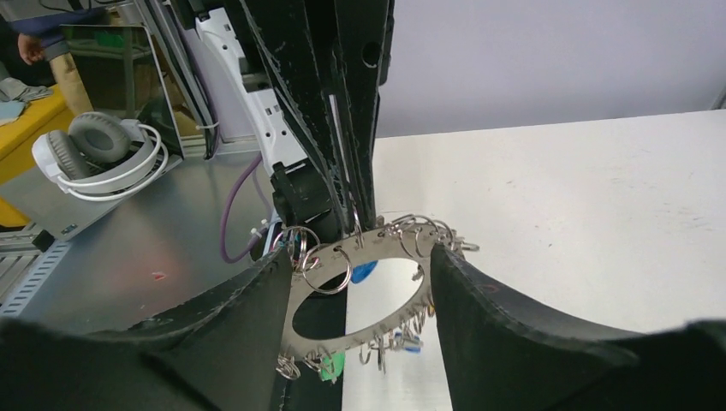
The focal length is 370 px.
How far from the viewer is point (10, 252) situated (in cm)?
59.7

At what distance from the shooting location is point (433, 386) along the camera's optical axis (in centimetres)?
37.8

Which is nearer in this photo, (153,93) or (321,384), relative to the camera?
(321,384)

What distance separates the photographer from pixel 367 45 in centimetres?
14.1

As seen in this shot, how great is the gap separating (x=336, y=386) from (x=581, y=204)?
0.427 metres

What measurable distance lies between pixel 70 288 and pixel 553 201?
72.0 centimetres

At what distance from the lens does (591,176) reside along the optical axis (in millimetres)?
582

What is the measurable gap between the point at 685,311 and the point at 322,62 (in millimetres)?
487

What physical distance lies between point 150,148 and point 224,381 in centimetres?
71.2

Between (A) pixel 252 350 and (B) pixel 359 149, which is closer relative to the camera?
(A) pixel 252 350

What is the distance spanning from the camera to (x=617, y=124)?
2.242ft

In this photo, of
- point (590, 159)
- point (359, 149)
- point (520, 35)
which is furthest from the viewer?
point (520, 35)

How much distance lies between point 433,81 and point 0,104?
2.516m

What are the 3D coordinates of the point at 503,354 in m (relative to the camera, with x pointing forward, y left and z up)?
(0.071, -0.027, -0.028)

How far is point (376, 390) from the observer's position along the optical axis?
15.03 inches

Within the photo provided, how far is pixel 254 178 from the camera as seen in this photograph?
672 mm

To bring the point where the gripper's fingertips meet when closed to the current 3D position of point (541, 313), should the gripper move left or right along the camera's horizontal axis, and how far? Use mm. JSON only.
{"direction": "right", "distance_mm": 40}

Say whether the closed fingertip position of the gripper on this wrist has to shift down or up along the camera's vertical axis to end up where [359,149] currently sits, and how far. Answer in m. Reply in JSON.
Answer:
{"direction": "up", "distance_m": 0.043}

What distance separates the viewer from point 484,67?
2.327 ft

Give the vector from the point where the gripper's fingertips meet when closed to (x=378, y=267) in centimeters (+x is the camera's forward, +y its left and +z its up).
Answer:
(34.7, -2.1, -6.1)

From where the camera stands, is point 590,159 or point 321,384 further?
point 590,159

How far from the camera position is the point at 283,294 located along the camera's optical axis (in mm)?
128

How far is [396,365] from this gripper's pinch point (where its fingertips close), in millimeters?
294

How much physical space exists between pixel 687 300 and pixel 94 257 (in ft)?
2.627

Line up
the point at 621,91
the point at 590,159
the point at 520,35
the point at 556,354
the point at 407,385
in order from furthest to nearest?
the point at 621,91 > the point at 520,35 > the point at 590,159 > the point at 407,385 > the point at 556,354

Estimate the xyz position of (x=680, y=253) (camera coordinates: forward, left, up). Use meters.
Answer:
(0.460, -0.398, -0.057)

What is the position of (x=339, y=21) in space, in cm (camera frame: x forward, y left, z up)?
(13.1, 0.9, 6.6)
